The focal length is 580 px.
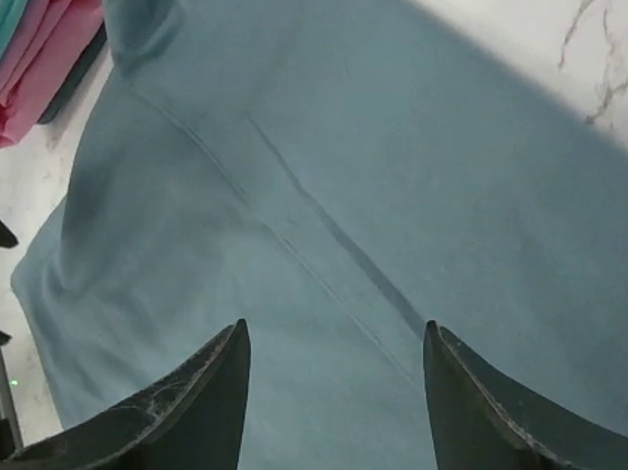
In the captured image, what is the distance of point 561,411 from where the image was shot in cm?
8.7

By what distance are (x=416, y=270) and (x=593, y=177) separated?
0.075 meters

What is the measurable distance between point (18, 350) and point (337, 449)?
392 mm

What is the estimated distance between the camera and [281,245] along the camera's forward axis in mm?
285

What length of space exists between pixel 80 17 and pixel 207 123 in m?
0.155

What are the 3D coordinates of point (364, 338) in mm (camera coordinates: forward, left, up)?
(244, -22, -44)

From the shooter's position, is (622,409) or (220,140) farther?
(220,140)

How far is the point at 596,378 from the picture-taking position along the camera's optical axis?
0.176 m

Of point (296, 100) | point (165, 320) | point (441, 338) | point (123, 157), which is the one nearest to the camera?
point (441, 338)

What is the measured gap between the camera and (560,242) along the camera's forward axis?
188mm

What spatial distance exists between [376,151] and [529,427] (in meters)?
0.179

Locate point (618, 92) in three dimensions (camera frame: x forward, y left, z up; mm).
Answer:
(179, -96, 45)

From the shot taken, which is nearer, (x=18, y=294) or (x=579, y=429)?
(x=579, y=429)

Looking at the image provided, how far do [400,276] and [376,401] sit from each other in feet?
0.174

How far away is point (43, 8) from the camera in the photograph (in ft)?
1.336

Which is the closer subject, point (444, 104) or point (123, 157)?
point (444, 104)

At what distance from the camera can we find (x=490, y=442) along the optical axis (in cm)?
8.3

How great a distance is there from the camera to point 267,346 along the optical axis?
28.7 centimetres

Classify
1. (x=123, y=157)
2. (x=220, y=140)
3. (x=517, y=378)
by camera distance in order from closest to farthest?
(x=517, y=378)
(x=220, y=140)
(x=123, y=157)

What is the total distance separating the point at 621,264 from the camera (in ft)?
0.570

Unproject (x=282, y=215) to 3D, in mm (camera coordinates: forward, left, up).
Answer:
(287, 15, 9)

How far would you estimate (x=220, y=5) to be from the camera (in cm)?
33.5

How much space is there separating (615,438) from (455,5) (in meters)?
0.189
